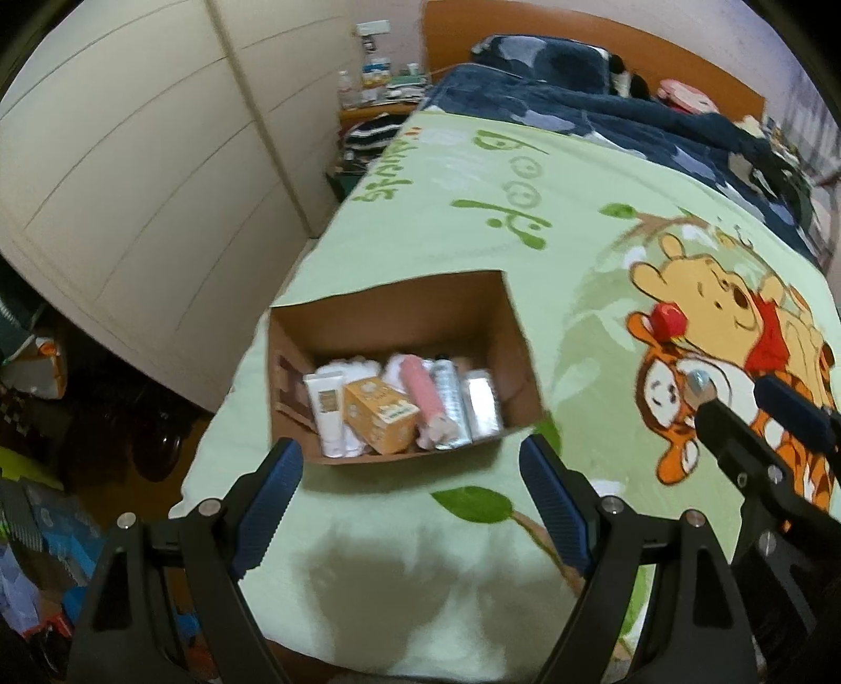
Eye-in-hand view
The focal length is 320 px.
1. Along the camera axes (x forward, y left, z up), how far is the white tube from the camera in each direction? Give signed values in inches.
(13.8, 3.8, -1.6)
